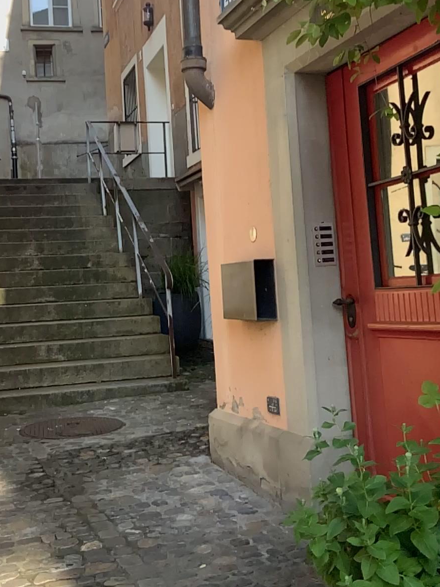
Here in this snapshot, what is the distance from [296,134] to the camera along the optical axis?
350cm

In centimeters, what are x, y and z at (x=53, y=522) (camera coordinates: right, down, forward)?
(-74, 102, 359)

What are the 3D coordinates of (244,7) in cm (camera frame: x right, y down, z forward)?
(11, -123, 335)

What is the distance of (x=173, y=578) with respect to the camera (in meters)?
2.95

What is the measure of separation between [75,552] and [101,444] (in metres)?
1.66

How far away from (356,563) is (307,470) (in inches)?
50.1

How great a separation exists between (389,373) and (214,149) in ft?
5.20

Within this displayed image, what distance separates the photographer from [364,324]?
135 inches

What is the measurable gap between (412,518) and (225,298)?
2.31 metres

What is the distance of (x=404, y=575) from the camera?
1874 millimetres

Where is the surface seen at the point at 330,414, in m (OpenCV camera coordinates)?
(0.31, 0.34, 2.29)

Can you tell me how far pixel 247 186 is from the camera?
4.17m

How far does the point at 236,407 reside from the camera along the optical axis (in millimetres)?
4227

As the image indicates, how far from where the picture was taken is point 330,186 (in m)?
3.51

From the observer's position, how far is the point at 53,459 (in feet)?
15.1

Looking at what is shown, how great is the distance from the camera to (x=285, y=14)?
3309 millimetres
